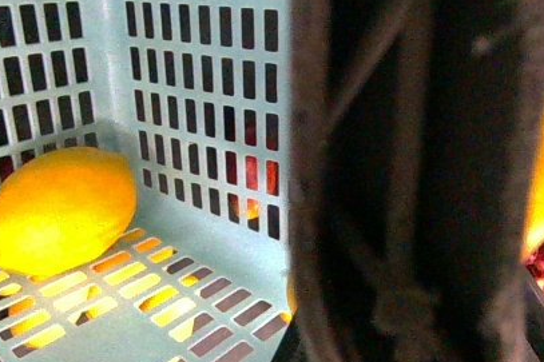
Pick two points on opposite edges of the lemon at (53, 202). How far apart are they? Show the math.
Physical span ≈ 6.4 cm
Edge pixels: (36, 158), (79, 266)
Span in pixels = √((79 - 36)² + (266 - 158)²) = 116 px
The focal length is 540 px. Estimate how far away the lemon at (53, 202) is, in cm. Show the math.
Distance = focal length · physical span / span in pixels = 540 · 6.4 / 116 = 29.8 cm
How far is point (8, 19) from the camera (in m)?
0.278
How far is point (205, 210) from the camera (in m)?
0.328
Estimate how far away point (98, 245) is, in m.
0.300
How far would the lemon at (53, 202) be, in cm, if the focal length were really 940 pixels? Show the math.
Distance = focal length · physical span / span in pixels = 940 · 6.4 / 116 = 51.9 cm
